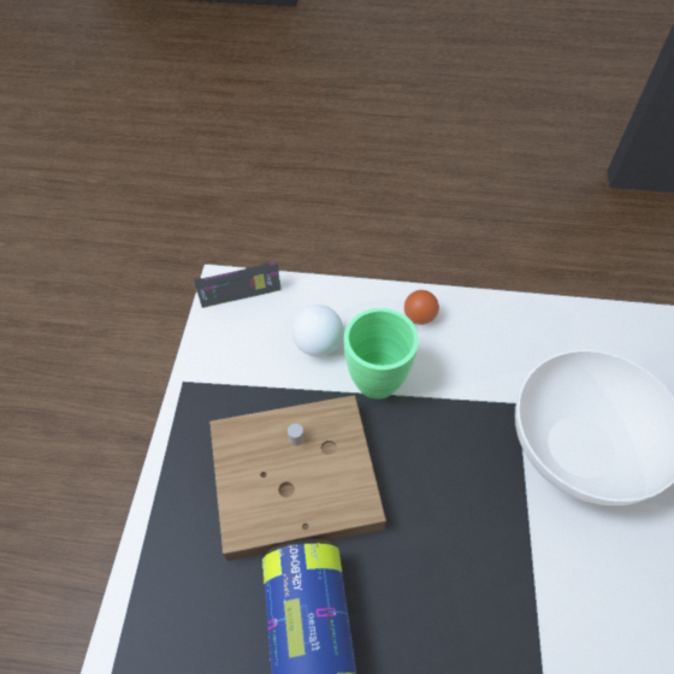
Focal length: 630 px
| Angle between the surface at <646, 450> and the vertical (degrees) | 47 |
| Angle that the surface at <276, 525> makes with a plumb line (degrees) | 90 |
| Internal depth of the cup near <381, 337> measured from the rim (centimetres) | 7.8 |
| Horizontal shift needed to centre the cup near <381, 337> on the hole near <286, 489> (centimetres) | 15.9 |
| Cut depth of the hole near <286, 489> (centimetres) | 1.0 |
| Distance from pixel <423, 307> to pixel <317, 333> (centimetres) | 12.4 |
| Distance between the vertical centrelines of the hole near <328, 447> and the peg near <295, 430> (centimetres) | 3.3 |
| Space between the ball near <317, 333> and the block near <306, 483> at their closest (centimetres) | 5.7 |
